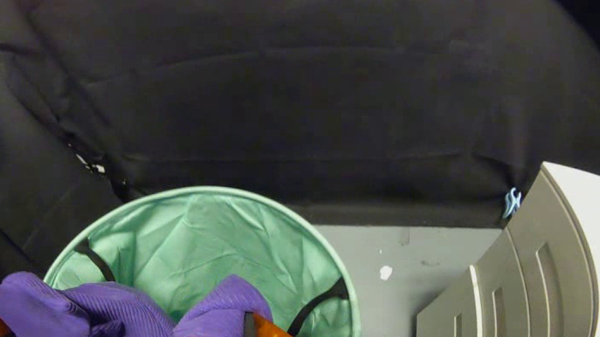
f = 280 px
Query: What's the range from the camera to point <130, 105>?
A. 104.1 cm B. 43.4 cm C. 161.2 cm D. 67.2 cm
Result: D
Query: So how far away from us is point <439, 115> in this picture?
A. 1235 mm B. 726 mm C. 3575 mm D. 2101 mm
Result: B
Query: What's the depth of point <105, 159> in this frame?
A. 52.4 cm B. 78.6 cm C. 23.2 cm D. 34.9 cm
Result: B
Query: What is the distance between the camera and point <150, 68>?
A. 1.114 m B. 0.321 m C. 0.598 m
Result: C
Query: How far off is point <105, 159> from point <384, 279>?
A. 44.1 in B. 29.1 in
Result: A
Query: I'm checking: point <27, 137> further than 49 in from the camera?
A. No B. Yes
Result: A
